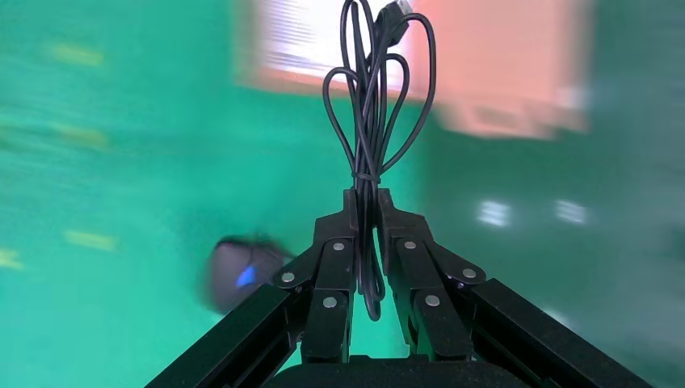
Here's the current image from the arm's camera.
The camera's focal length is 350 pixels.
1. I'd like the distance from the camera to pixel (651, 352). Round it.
The camera is 20 inches from pixel (651, 352).
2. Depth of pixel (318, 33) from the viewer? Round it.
About 14 inches from the camera.
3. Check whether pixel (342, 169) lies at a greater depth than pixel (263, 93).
yes
